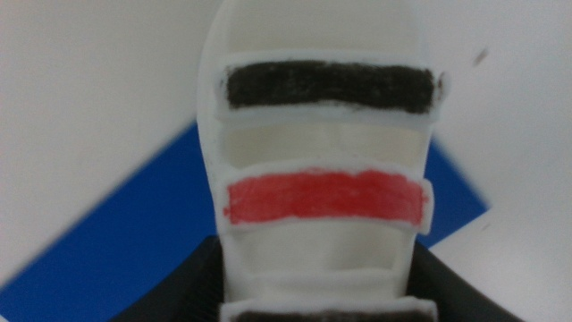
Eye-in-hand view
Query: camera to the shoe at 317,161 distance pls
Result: around 82 mm
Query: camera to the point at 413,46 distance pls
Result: around 144 mm
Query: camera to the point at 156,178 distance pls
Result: around 164 mm
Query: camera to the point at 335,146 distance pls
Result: around 83 mm
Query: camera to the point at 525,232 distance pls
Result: around 159 mm
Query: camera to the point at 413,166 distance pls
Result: around 153 mm
